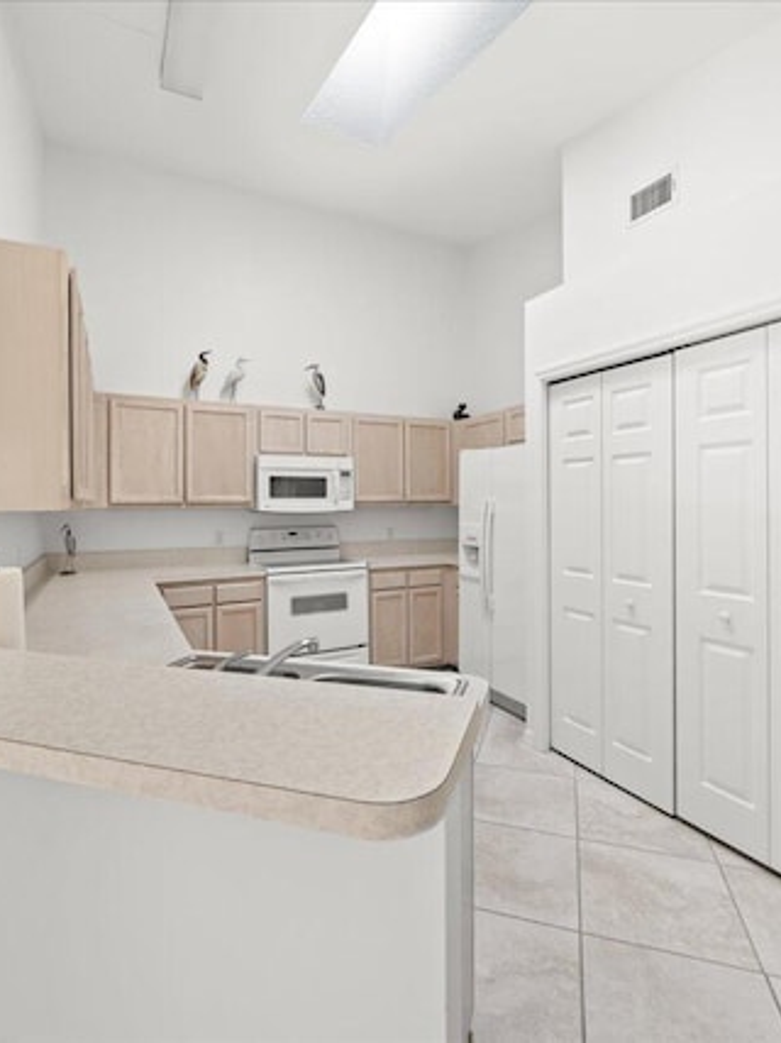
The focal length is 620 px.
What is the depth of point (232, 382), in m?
4.664
